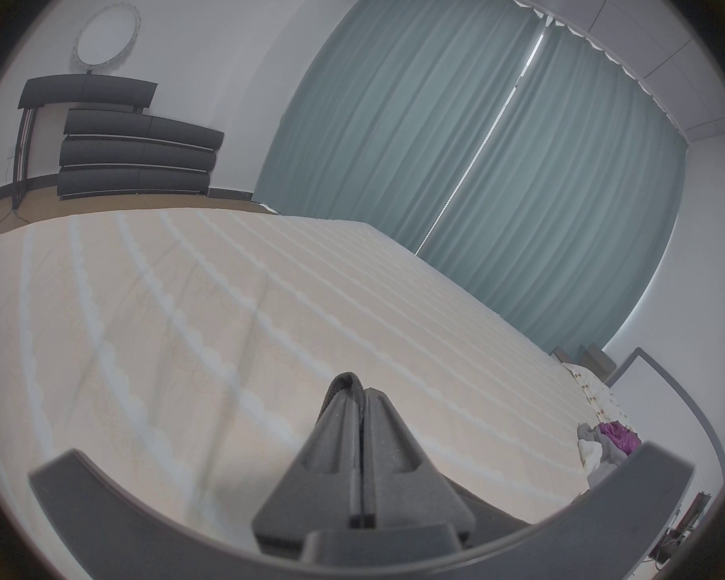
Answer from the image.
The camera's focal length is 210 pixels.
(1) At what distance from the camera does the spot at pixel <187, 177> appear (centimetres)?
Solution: 114.9 cm
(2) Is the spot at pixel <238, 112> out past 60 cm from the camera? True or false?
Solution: true
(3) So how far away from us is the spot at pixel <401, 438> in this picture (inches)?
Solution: 2.4 in
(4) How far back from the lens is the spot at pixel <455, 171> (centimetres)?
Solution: 115.4 cm
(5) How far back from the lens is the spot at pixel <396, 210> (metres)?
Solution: 1.369 m
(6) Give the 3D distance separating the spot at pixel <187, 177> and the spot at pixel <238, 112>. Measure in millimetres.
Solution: 648 mm
